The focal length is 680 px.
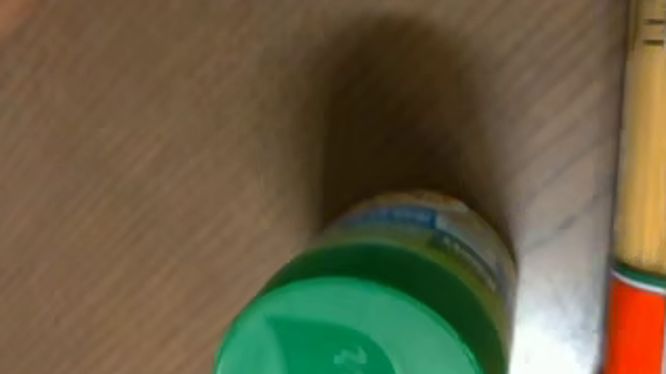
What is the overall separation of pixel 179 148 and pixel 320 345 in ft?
0.382

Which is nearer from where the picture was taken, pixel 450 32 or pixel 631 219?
pixel 631 219

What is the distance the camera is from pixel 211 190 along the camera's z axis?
242 millimetres

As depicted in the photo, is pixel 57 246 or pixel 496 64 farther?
pixel 57 246

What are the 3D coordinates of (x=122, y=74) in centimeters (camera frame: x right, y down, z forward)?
(-6.7, -3.7, 24.2)

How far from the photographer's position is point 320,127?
225mm

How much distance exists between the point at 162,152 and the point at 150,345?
0.243 feet

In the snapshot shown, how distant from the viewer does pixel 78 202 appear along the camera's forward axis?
10.20 inches

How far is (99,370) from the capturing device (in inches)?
10.79

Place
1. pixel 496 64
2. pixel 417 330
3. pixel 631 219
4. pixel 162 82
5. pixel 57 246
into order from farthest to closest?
pixel 57 246 → pixel 162 82 → pixel 496 64 → pixel 631 219 → pixel 417 330

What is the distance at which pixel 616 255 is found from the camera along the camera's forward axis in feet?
0.625

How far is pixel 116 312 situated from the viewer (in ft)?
0.871

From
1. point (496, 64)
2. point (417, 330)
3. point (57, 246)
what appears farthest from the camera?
point (57, 246)

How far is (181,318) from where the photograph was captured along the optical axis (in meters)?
0.257

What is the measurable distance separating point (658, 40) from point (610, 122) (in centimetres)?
3.4

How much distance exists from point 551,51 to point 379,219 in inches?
2.92

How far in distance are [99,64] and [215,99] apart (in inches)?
1.62

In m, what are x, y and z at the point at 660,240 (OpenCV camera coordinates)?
(0.090, 0.014, 0.175)

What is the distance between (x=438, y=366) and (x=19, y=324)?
0.648 feet

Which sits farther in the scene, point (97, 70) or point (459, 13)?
point (97, 70)

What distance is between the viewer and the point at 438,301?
0.143 m

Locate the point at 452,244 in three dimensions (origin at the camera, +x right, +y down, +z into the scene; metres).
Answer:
(0.031, 0.015, 0.171)

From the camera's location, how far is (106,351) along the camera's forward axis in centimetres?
27.1
